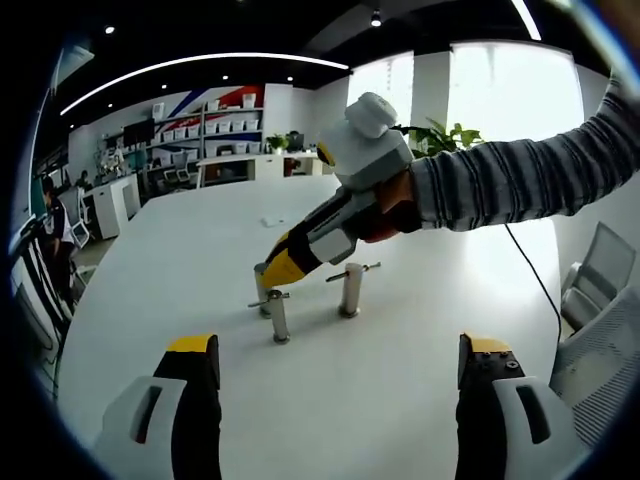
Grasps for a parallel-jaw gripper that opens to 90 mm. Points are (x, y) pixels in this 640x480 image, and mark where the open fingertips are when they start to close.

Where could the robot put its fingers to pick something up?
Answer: [[317, 286], [367, 290]]

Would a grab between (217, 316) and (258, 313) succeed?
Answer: No

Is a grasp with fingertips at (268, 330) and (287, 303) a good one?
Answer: Yes

